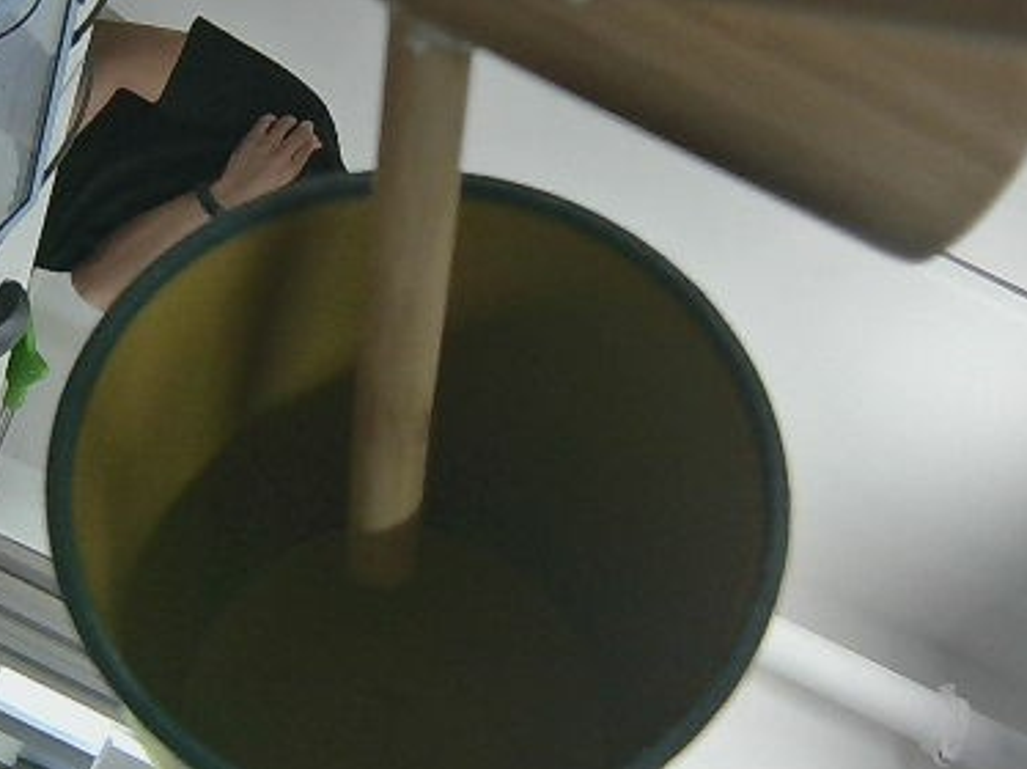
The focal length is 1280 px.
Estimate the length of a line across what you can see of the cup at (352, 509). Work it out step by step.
True size ≈ 7.4 cm
Endpoints: (100, 324), (680, 749)
Apparent size = √((680 − 100)² + (749 − 324)²) = 719 px
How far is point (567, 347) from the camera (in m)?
0.159
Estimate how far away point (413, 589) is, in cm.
18.6
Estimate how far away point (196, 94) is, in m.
1.657
